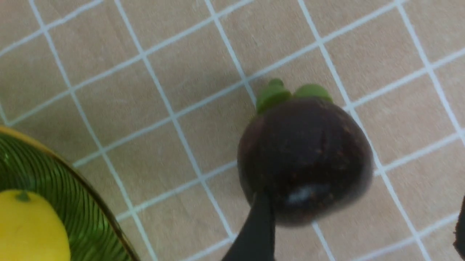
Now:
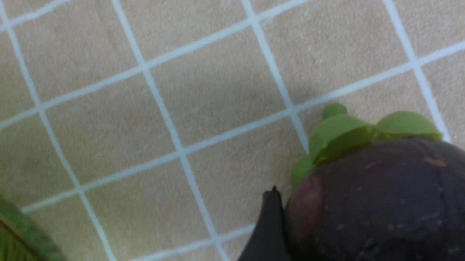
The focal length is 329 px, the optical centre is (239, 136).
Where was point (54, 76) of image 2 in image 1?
[81, 64]
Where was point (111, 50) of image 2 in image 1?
[121, 43]
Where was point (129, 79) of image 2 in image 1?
[135, 63]
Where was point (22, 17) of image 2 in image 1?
[55, 23]
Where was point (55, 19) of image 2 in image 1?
[79, 23]
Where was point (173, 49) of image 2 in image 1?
[165, 40]
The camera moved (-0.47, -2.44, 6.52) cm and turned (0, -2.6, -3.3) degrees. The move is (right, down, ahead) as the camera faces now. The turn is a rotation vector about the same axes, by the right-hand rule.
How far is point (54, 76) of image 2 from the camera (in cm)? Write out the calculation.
Same point in image 1: (81, 64)
Lens distortion: small
With the camera's turn undone = (81, 64) rotated by (0, 2.6, 3.3) degrees = (103, 57)
Parallax in x = 103 - 54 = 49 px
Pixels from centre = 103 - 239 = -136 px
Depth = (focal length · move right - pixels from centre · move ahead) / parallax = (329 · (-0.47) - (-136) · 6.52) / 49 = (-154.63 - (-886.72)) / 49 = 732.09 / 49 = 14.9 cm
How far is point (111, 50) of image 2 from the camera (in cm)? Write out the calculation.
Same point in image 1: (121, 43)
Lens distortion: small
With the camera's turn undone = (121, 43) rotated by (0, 2.6, 3.3) degrees = (143, 38)
Parallax in x = 143 - 111 = 32 px
Pixels from centre = 143 - 239 = -96 px
Depth = (focal length · move right - pixels from centre · move ahead) / parallax = (329 · (-0.47) - (-96) · 6.52) / 32 = (-154.63 - (-625.92)) / 32 = 471.29 / 32 = 14.7 cm
